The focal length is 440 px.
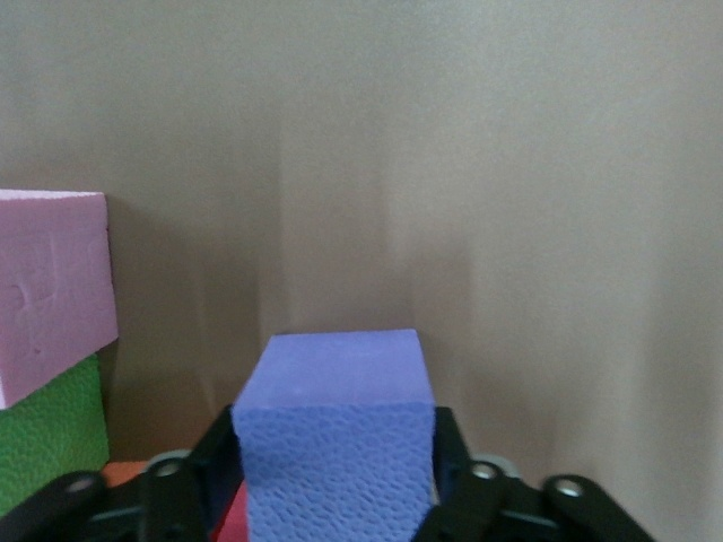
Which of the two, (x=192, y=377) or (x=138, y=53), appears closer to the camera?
(x=138, y=53)

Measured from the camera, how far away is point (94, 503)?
102mm

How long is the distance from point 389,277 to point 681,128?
0.399 ft

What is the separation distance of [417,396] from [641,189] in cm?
11.9

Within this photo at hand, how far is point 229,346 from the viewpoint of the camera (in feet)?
0.605

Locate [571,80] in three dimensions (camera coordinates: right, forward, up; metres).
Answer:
(0.075, 0.158, 0.071)

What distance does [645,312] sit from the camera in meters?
0.176

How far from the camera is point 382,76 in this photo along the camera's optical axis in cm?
16.0

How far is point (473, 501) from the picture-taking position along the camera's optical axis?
0.097m

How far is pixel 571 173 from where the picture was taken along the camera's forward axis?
165 millimetres

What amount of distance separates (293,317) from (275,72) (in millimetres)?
94

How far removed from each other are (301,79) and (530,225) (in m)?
0.103

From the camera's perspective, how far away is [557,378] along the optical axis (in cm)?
18.3

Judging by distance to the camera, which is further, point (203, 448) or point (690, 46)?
point (690, 46)

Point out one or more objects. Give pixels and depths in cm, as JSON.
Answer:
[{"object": "purple block", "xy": [334, 446], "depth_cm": 12.5}]

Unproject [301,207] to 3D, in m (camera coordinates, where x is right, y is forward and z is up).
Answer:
(-0.025, 0.171, 0.027)

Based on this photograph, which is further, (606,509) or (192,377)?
(192,377)

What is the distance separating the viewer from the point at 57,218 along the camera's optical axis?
0.480 feet
